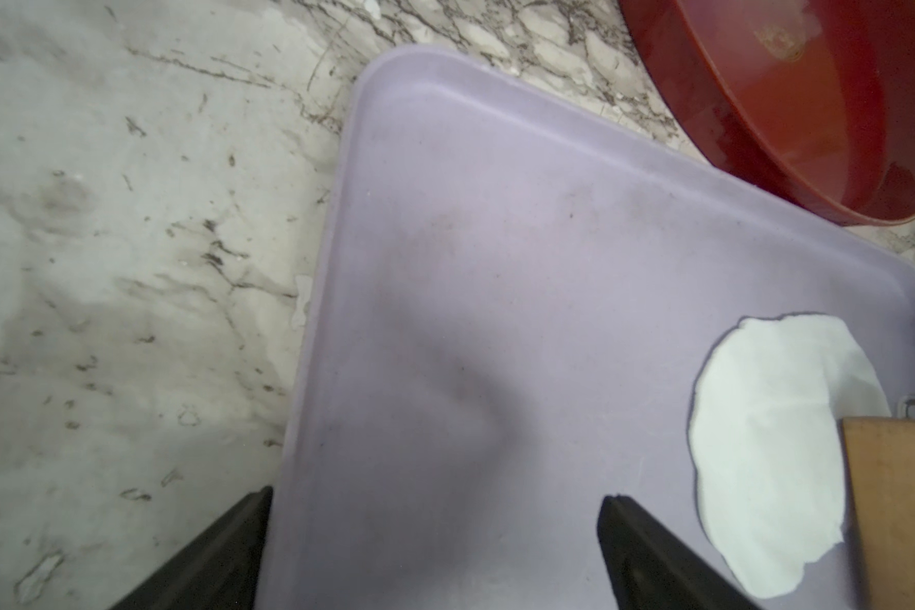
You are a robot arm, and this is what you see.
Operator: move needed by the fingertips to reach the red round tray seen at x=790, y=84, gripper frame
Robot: right 234 millimeters / up 112 millimeters / forward 206 millimeters
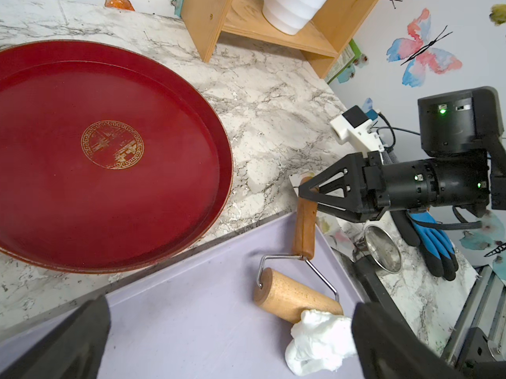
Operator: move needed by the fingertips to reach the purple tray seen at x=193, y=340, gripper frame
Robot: left 34 millimeters / down 161 millimeters / forward 88 millimeters
